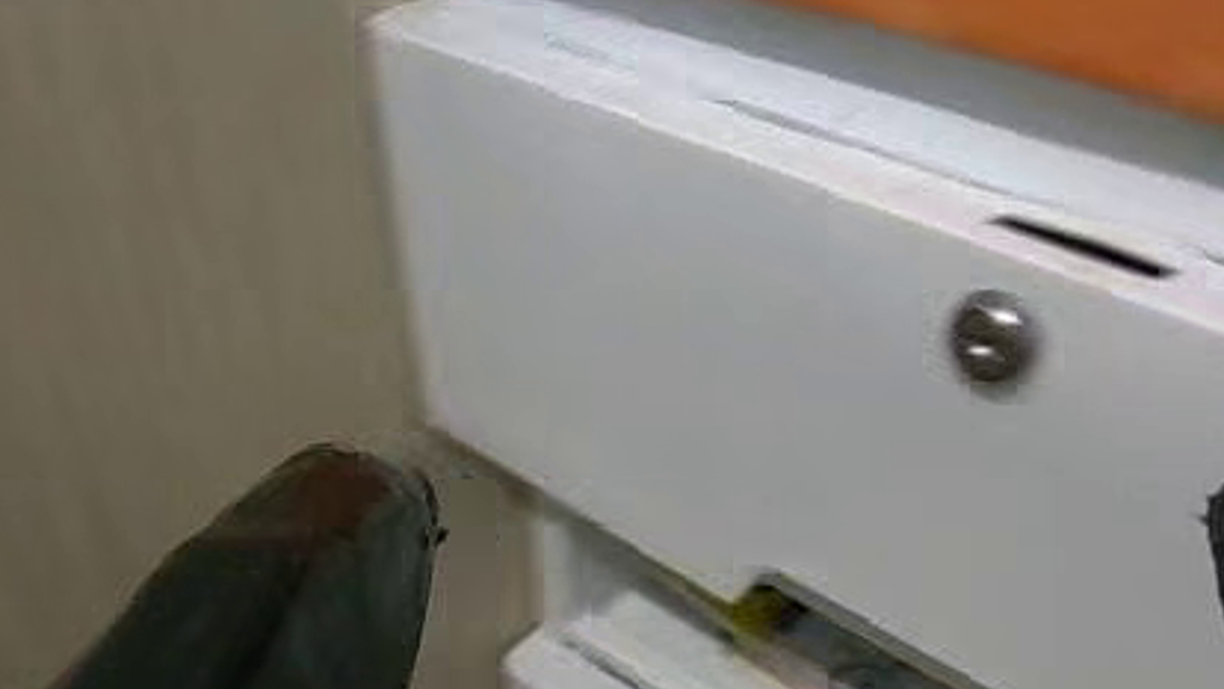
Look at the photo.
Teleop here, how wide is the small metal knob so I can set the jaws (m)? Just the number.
0.018
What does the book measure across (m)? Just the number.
book not visible
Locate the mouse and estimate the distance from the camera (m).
no mouse visible
